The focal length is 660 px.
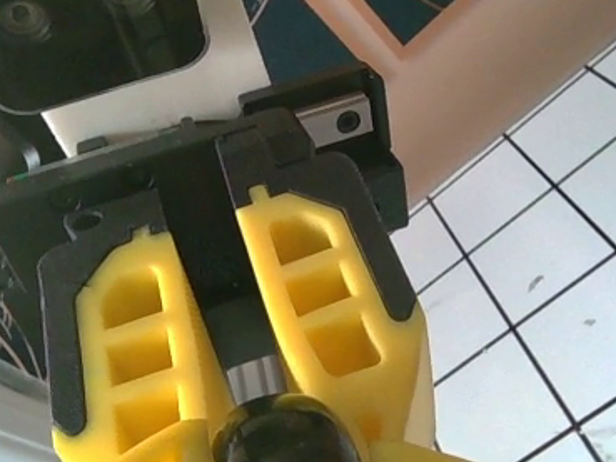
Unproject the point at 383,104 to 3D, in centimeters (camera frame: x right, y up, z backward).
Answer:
(1.8, 3.1, -16.0)

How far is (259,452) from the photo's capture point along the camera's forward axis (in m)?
0.077

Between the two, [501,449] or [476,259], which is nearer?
[501,449]

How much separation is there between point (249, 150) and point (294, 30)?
0.553m

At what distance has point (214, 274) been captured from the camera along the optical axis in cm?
15.5

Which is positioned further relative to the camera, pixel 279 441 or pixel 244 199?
pixel 244 199

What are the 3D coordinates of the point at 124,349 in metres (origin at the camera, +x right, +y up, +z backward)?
(-0.032, -0.020, -0.113)

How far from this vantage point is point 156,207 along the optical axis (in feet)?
0.428

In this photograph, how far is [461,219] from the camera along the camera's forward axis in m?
0.647

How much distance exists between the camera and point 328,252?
12.0cm

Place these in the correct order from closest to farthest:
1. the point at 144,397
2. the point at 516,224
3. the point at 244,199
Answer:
the point at 144,397, the point at 244,199, the point at 516,224

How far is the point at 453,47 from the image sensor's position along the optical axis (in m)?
0.697

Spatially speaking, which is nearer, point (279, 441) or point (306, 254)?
point (279, 441)

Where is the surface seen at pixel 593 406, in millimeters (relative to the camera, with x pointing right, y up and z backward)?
(195, -120, -453)

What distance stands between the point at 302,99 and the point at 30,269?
0.073 metres

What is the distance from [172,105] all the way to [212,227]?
0.095 feet

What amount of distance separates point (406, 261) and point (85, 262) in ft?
1.851

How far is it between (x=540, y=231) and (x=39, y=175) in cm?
50.3

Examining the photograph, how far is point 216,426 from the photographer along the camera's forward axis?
10.6cm

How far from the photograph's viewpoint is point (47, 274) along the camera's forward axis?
0.400ft

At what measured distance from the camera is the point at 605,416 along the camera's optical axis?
1.453ft

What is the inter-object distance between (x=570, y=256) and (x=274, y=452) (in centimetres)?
50.7

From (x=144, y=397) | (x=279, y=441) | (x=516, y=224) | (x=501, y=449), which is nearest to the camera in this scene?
(x=279, y=441)
